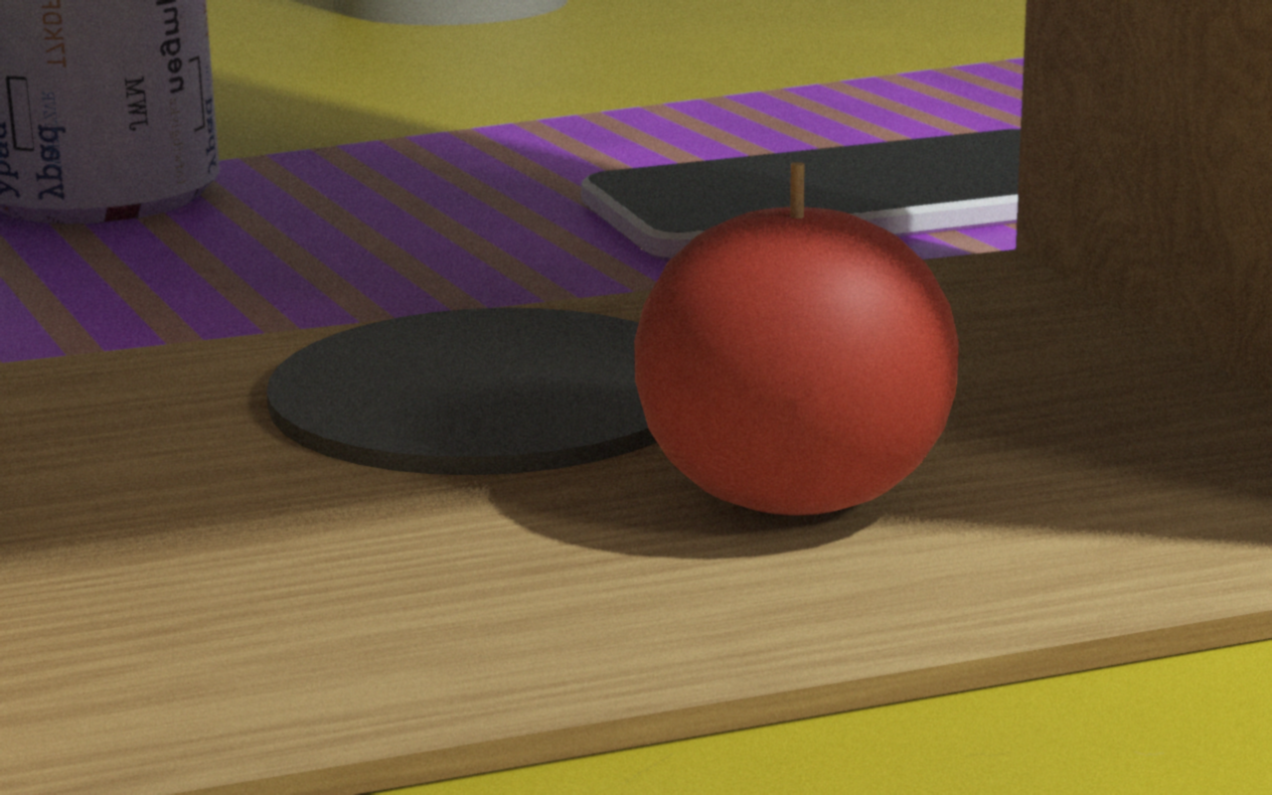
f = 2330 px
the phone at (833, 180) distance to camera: 672 mm.
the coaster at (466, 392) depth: 505 mm.
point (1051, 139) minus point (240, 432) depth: 93 mm.
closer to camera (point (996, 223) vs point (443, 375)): Point (443, 375).
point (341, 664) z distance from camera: 392 mm.
